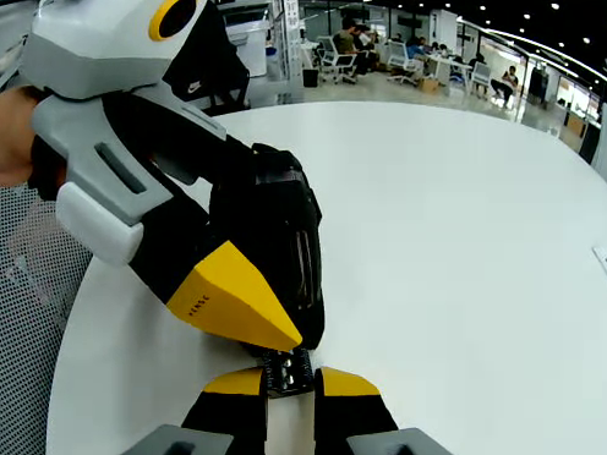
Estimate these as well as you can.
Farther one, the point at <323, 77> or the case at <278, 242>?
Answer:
Comparing the point at <323, 77> with the case at <278, 242>, the object at greater depth is the point at <323, 77>.
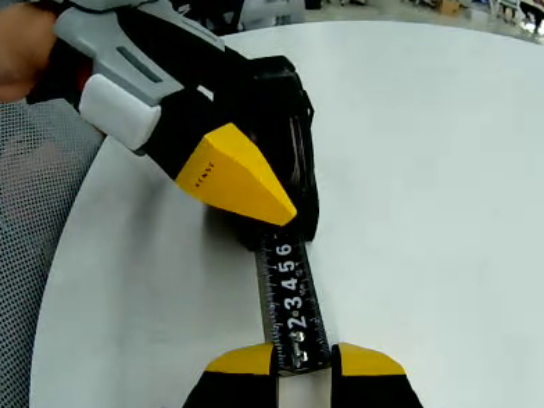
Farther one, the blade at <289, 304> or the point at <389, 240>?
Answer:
Comparing the blade at <289, 304> with the point at <389, 240>, the object at greater depth is the point at <389, 240>.
